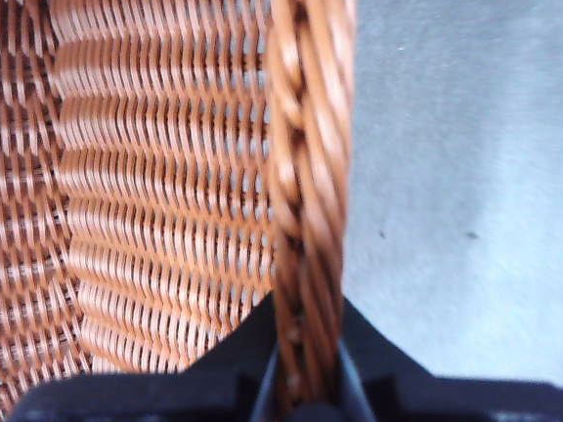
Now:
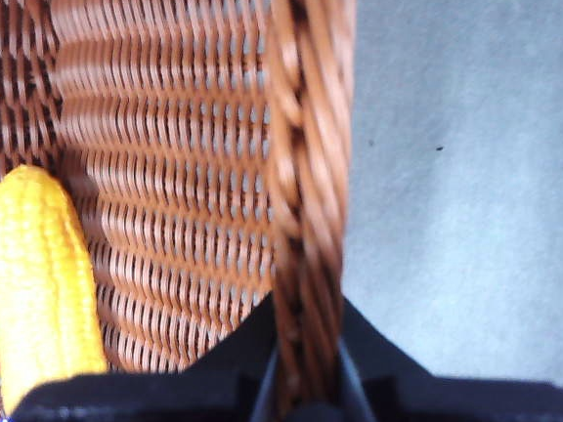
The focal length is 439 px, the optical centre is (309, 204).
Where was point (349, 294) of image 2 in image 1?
hidden
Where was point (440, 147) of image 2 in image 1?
[473, 235]
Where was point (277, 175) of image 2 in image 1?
moved
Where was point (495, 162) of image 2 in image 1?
[551, 250]
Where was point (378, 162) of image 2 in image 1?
[393, 259]
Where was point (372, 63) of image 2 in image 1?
[373, 139]
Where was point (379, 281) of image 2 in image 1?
hidden
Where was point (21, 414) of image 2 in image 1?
on the gripper
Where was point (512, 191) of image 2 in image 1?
out of view
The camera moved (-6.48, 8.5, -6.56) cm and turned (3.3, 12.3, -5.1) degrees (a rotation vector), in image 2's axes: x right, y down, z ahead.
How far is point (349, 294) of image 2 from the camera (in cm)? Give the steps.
Match in image 1: hidden, so can't triangulate
Depth by eye ≈ 34.8 cm
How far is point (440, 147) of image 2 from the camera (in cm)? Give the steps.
Match in image 1: (473, 235)
Lens distortion: small
Corrected for the turn = (473, 235) rotated by (-3.3, -12.3, 5.1) degrees = (369, 268)
Shift in y = 268 - 147 = 121 px
Pixels from centre = 268 - 204 = 64 px
Depth = (focal length × move down - pixels from centre × move ahead) / shift = (439 × 8.5 - 64 × (-6.56)) / 121 = (3731.5 - (-419.84)) / 121 = 4151.34 / 121 = 34.3 cm
